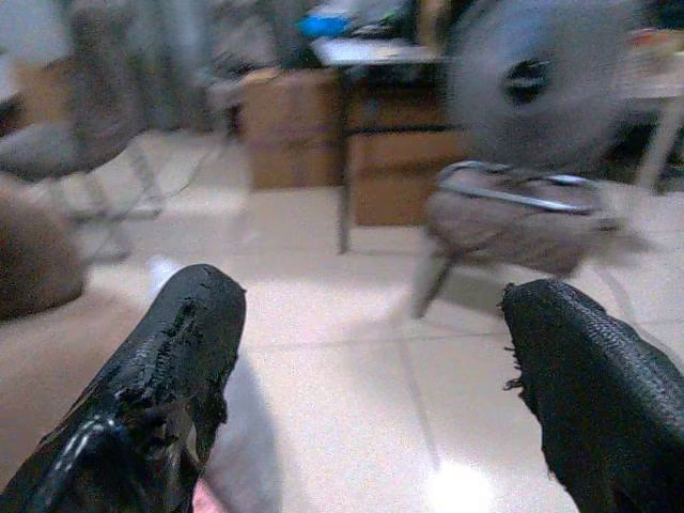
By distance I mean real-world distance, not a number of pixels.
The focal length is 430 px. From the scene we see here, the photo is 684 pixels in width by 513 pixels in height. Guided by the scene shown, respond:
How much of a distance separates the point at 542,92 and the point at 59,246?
42.64 inches

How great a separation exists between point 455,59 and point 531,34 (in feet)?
0.61

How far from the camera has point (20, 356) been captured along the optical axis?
2.376 feet

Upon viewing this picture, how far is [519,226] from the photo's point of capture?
3.425 ft

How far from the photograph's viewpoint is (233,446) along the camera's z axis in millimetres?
650

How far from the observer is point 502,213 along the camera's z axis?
1.07 meters

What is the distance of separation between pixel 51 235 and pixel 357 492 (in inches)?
31.60

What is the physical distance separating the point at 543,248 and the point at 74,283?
3.416 ft

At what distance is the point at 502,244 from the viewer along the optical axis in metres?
1.07

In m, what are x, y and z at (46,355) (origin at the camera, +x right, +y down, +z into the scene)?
(-0.489, 0.168, 0.728)

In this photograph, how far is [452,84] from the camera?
1.14 metres

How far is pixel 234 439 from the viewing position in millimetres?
654

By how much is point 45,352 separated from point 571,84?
1.20 meters

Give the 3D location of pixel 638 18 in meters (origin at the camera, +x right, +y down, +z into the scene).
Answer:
(0.663, -0.523, 0.953)

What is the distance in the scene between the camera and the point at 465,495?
0.91 m

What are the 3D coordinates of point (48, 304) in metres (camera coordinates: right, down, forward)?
(-0.570, 0.096, 0.854)

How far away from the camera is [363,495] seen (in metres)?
0.91
